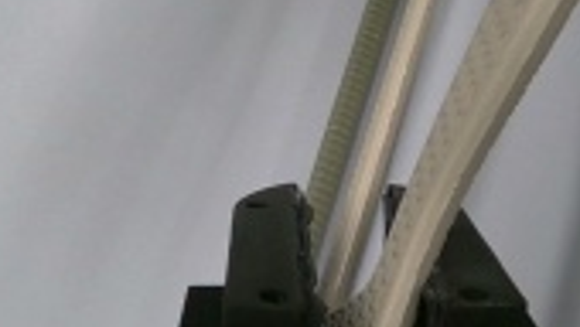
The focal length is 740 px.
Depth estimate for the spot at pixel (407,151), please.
17.7 cm.

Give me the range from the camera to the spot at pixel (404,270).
8.7 cm.

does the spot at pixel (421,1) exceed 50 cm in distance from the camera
No.

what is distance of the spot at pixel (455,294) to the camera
8.2 cm.

